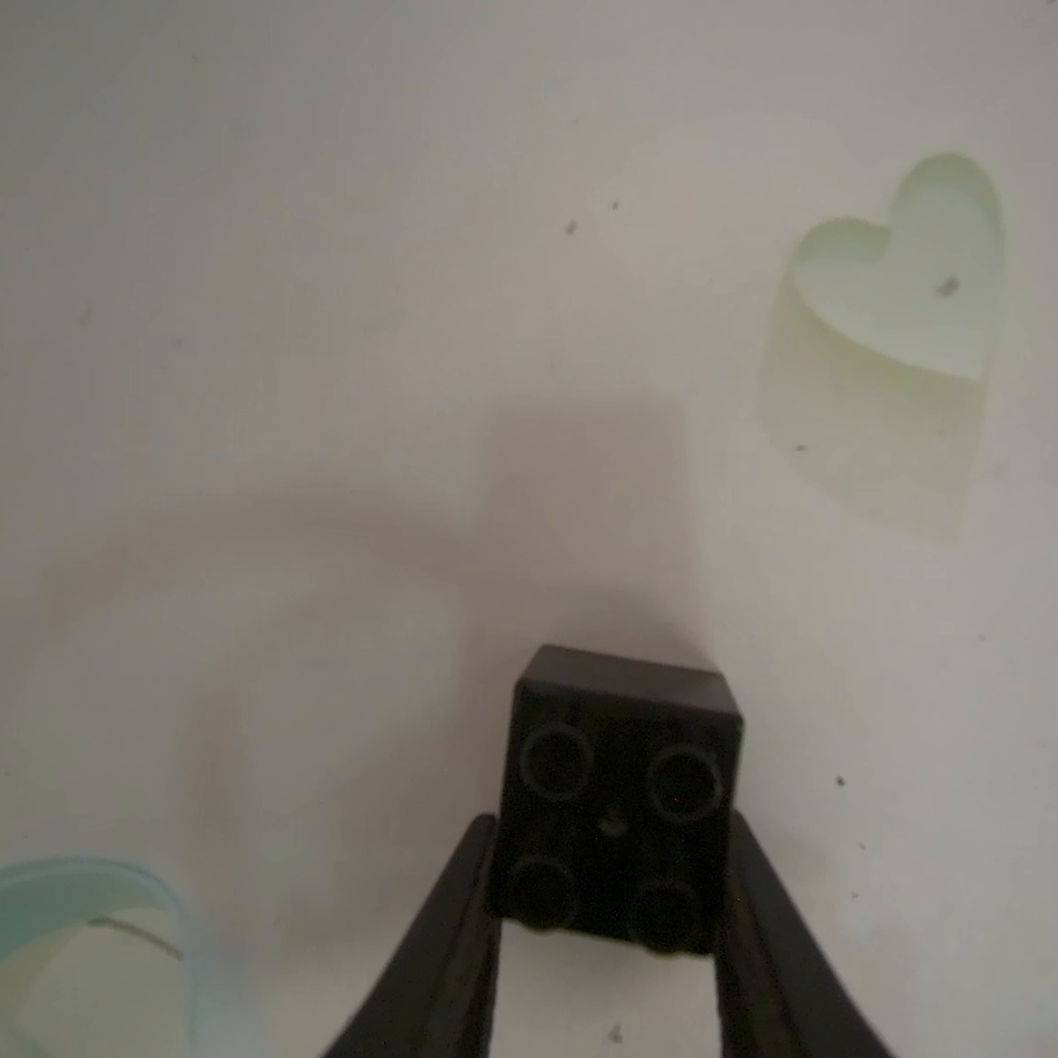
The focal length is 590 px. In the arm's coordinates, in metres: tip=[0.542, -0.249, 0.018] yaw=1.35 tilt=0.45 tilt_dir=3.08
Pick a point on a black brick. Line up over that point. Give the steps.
Black brick: pixel (621, 733)
Going straight down, the gripper lands at: (611, 847)
Error right in the picture: about 0.002 m
Error up in the picture: about 0.021 m
Picture right, in the arm's axes = (cos(yaw), sin(yaw)) = (cos(1.35), sin(1.35)) = (0.219, 0.976)
Picture up, in the arm's axes = (-sin(yaw), cos(yaw)) = (-0.976, 0.219)
Move = error right * picture right + error up * picture up = 0.002 * (0.219, 0.976) + 0.021 * (-0.976, 0.219) = (-0.020, 0.007) m
New position = tip + move = (0.542, -0.249) + (-0.020, 0.007) = (0.522, -0.242) m
Distance to move = sqrt((-0.020)^2 + 0.007^2) = 0.021 m
Lined up before moving (within 0.02 m)? 0.021 >= 0.02, so no
